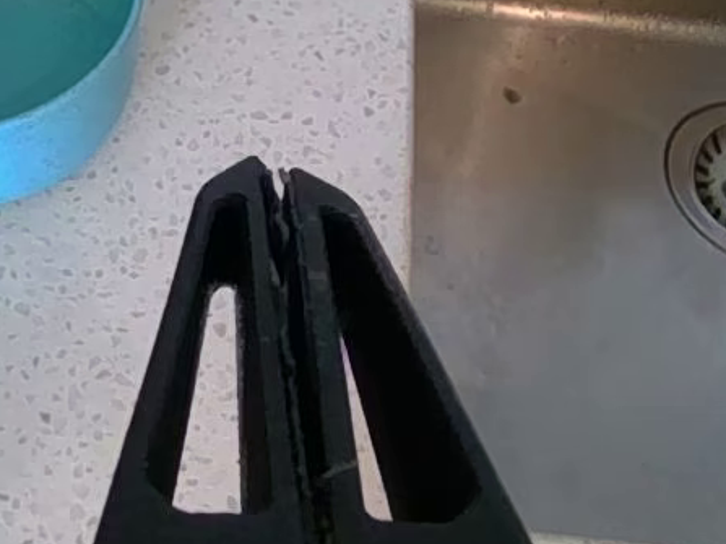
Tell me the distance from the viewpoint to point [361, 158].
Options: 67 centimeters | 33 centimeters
33 centimeters
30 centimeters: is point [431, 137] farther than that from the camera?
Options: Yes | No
Yes
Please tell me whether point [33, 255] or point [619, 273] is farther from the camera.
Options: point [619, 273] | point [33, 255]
point [619, 273]
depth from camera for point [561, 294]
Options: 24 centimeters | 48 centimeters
48 centimeters
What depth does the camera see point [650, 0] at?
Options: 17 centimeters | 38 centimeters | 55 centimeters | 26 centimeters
55 centimeters
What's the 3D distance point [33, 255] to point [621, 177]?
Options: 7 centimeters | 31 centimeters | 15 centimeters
31 centimeters
